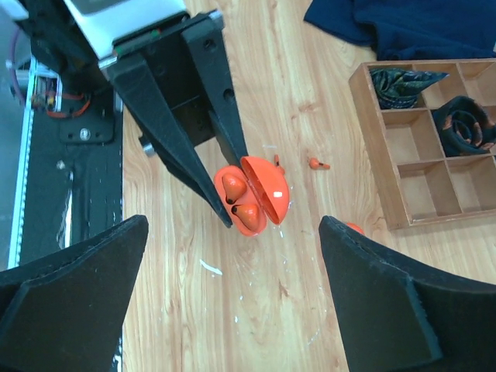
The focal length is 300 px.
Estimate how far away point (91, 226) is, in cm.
38.5
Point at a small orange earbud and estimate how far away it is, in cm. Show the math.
Location: (235, 186)
Opposite edges: (225, 189), (246, 185)
Span in pixels = √((246 - 225)² + (189 - 185)²) = 21 px
Actual span ≈ 1.4 cm
Depth = focal length × actual span / span in pixels = 300 × 1.4 / 21 = 20.0 cm
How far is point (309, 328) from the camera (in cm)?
39.0
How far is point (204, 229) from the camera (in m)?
0.407
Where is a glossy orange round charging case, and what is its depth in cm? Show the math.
Location: (264, 199)
Opposite edges: (225, 208), (284, 178)
Span in pixels = √((284 - 225)² + (208 - 178)²) = 66 px
Actual span ≈ 4.3 cm
Depth = focal length × actual span / span in pixels = 300 × 4.3 / 66 = 19.5 cm
